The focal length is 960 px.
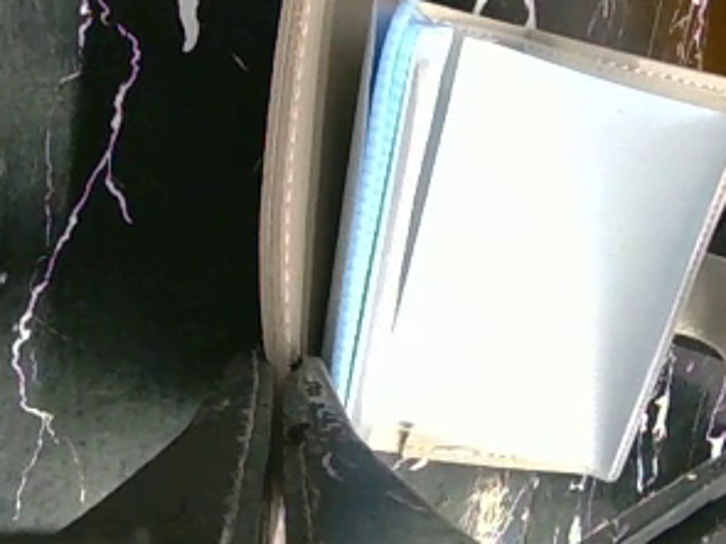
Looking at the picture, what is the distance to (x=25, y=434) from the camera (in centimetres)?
16.6

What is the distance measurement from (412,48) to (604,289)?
56 millimetres

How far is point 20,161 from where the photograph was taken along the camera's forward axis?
14.9cm

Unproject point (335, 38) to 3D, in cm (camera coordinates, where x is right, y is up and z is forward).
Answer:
(-0.4, 3.6, 14.8)

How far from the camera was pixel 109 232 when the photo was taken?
0.17 metres

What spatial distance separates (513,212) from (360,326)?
3.0cm

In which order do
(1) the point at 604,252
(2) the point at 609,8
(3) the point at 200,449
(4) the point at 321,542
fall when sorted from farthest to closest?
1. (2) the point at 609,8
2. (1) the point at 604,252
3. (3) the point at 200,449
4. (4) the point at 321,542

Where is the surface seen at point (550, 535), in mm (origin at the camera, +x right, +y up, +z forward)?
(62, -88, 328)

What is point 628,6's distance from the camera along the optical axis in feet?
0.86

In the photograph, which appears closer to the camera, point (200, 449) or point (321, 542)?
point (321, 542)

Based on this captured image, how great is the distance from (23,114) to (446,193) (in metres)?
0.07

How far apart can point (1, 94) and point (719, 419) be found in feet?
1.12

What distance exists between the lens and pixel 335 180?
151 millimetres

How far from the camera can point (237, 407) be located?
116mm

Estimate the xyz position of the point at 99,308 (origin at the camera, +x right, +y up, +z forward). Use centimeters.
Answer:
(-4.7, -0.7, 16.9)

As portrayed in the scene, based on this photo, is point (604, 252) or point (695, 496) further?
point (695, 496)

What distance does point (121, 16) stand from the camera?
154 mm

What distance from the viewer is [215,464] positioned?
97 mm

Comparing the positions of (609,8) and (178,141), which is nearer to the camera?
(178,141)

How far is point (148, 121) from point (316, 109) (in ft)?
0.12

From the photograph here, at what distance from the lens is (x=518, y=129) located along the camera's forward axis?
14.8cm

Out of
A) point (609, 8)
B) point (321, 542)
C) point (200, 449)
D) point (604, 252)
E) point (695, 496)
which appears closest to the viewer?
point (321, 542)

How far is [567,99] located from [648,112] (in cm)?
1.5
